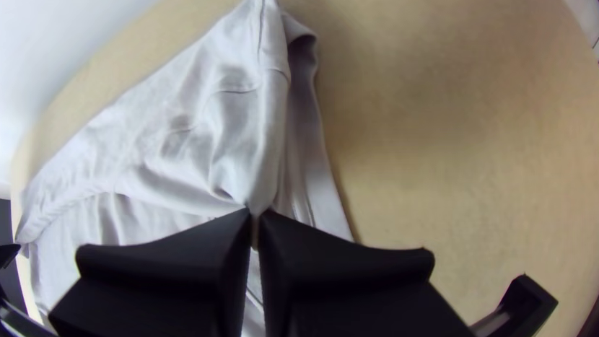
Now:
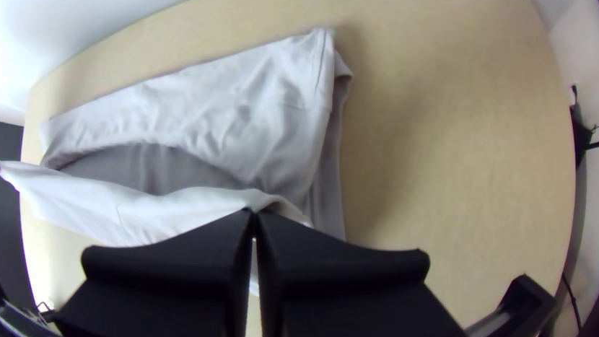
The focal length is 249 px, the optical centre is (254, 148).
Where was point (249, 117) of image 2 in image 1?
[188, 128]
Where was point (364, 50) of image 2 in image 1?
[327, 6]
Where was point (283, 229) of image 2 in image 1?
on the gripper
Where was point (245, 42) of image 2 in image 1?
[182, 46]
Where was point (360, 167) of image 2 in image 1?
[365, 162]
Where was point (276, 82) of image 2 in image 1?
[214, 73]
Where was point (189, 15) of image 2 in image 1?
[127, 40]
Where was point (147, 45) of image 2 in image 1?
[93, 85]
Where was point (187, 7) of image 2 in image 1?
[125, 33]
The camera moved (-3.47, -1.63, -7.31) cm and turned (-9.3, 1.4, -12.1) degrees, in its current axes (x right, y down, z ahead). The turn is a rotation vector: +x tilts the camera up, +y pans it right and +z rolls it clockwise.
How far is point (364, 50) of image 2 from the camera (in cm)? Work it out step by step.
Same point in image 1: (327, 6)
Lens distortion: too large to triangulate
Estimated depth ≈ 20.6 cm
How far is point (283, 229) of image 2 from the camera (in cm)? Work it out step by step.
Same point in image 1: it moves with the camera, so can't triangulate
Estimated depth ≈ 7.2 cm
